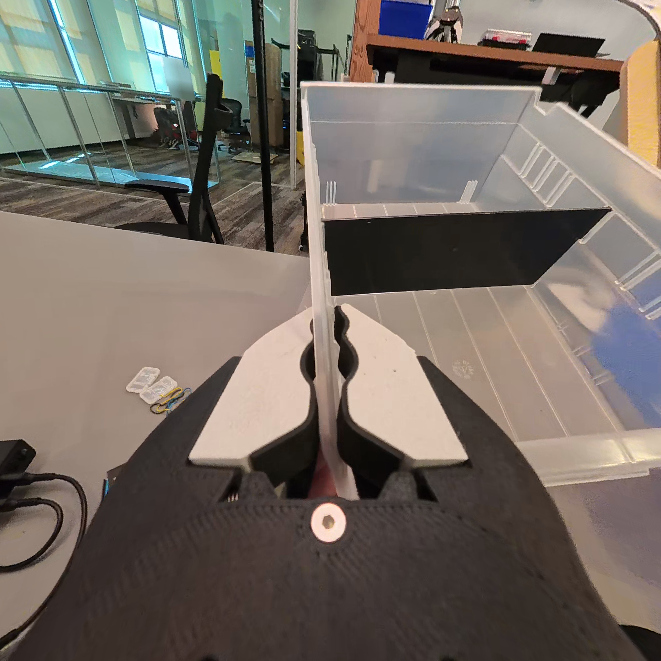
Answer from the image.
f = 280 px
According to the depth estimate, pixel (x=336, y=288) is 22.7 centimetres from the camera.
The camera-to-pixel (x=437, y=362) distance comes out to 20.6 centimetres.
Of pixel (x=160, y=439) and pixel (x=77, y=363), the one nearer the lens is pixel (x=160, y=439).
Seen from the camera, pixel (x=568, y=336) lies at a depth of 21.0 centimetres.
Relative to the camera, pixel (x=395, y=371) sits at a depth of 8.7 centimetres.
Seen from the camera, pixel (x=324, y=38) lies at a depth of 461.0 centimetres.
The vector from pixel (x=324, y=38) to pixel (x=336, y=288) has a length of 651.3 centimetres.
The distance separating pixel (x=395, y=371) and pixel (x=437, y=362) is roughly 13.3 centimetres.
